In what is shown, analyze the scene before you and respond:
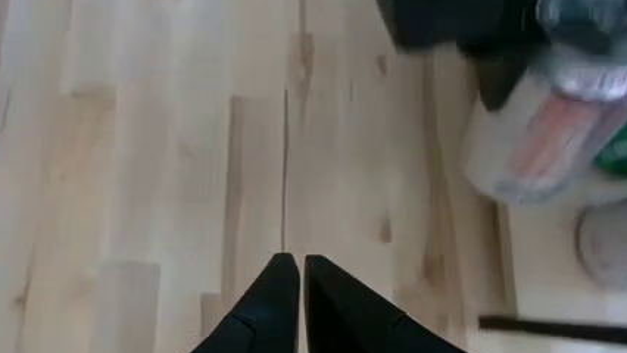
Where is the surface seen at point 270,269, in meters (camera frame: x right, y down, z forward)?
(-0.009, 0.018, 0.092)

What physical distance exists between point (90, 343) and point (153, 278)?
0.197 feet

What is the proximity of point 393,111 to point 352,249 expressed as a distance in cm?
12.4

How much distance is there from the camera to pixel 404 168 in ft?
1.315

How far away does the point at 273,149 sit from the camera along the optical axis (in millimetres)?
377

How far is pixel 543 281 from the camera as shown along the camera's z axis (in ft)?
1.153

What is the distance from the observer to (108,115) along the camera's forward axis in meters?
0.352

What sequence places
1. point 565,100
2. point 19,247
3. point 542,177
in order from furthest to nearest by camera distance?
point 19,247
point 542,177
point 565,100

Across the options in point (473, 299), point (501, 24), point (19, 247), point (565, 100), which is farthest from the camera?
point (473, 299)

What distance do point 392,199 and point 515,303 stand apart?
11.6 centimetres

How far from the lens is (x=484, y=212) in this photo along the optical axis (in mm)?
408

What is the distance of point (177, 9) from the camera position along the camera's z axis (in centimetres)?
38.9

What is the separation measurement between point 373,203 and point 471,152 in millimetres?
114

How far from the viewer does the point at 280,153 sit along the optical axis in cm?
37.8

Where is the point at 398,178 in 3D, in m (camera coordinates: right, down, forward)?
(0.067, 0.002, 0.397)

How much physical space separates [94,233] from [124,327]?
7.0 centimetres

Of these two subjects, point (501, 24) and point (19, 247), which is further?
point (19, 247)

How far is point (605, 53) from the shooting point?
0.202 meters

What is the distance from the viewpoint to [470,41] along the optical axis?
0.164 m

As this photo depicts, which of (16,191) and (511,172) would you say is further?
(16,191)

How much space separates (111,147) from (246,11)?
161mm

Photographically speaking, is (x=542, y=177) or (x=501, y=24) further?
(x=542, y=177)

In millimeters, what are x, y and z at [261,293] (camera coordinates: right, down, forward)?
(-9, 20, 81)
